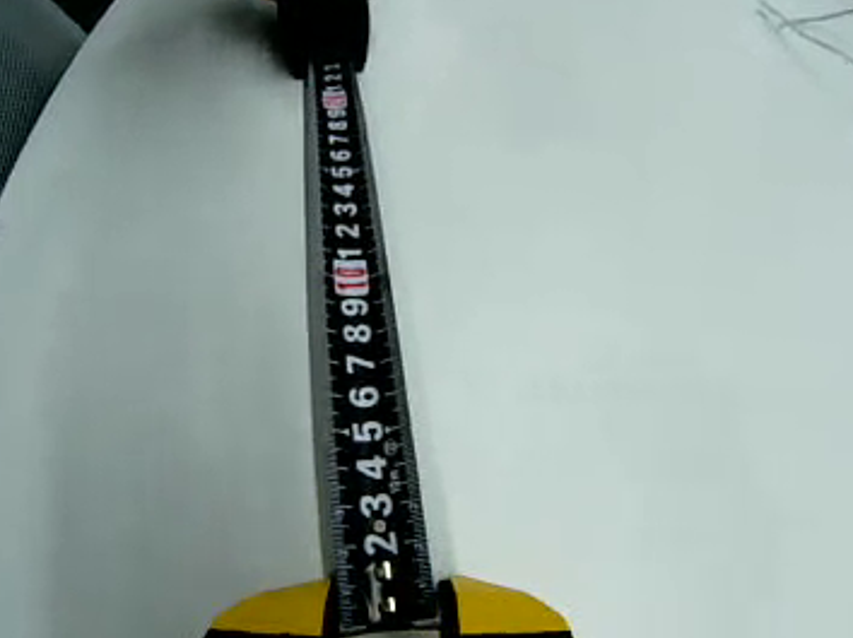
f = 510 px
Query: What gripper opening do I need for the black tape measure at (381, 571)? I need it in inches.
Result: I'd put it at 1.0 in.
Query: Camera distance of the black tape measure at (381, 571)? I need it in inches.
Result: About 4.4 in from the camera.
